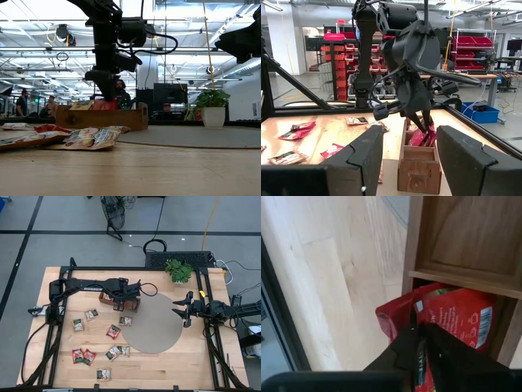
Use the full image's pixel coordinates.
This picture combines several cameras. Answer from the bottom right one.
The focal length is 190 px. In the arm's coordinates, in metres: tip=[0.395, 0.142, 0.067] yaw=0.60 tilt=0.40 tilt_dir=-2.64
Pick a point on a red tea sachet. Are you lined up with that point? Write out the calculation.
Red tea sachet: pixel (456, 319)
Where the gripper would land: (443, 294)
Offset right in the picture ≈ 0.018 m
Offset up in the picture ≈ 0.002 m
Picture right, in the arm's axes = (cos(yaw), sin(yaw)) = (cos(0.60), sin(0.60)) = (0.825, 0.565)
Picture up, in the arm's axes = (-sin(yaw), cos(yaw)) = (-0.565, 0.825)
Move = offset right * picture right + offset up * picture up = 0.018 * (0.825, 0.565) + 0.002 * (-0.565, 0.825) = (0.014, 0.012) m
Target = tip + move = (0.395, 0.142) + (0.014, 0.012) = (0.409, 0.154) m
Length of the move = sqrt(0.014^2 + 0.012^2) = 0.018 m
Lined up (within 0.02 m)? 0.018 < 0.02, so yes
